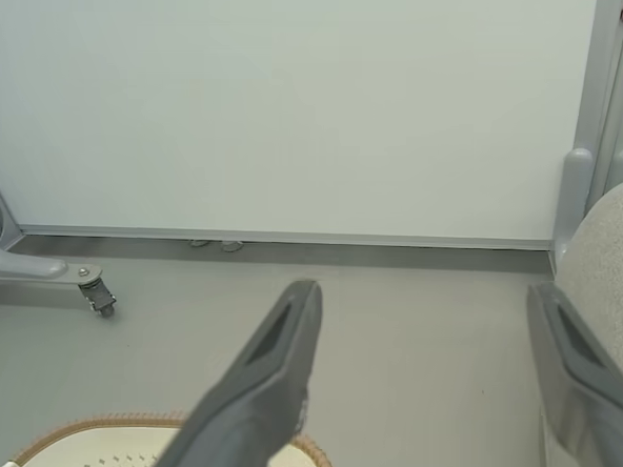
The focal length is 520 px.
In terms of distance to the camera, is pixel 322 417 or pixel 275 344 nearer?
pixel 275 344

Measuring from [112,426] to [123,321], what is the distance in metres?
0.387

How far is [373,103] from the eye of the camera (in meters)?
0.731

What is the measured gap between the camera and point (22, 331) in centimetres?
90.3

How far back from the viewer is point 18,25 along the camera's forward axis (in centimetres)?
80.6

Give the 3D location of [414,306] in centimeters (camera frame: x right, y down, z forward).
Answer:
(16.2, 11.7, 80.3)

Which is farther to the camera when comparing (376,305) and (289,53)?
(376,305)

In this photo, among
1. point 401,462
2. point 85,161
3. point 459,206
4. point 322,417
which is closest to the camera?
point 401,462

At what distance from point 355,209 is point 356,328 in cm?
18.9

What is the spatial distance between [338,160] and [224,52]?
0.214 m

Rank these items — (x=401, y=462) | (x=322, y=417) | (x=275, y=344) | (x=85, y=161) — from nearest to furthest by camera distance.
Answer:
(x=275, y=344) < (x=401, y=462) < (x=322, y=417) < (x=85, y=161)

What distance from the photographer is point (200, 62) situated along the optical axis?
76.5 centimetres

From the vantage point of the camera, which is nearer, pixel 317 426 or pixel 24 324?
pixel 317 426

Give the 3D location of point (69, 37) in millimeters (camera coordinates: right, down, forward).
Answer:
(-332, -274, 797)

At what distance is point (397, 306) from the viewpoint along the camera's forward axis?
80.9 centimetres

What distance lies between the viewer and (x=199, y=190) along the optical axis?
886mm

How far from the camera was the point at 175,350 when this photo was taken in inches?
31.81

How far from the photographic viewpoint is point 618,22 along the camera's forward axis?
59.2cm

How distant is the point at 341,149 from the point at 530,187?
0.288m

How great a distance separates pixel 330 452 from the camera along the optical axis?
2.013ft

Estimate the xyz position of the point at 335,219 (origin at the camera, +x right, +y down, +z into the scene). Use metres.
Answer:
(0.040, -0.022, 0.850)

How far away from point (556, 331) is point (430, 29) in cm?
64.6

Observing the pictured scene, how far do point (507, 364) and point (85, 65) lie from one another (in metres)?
0.735
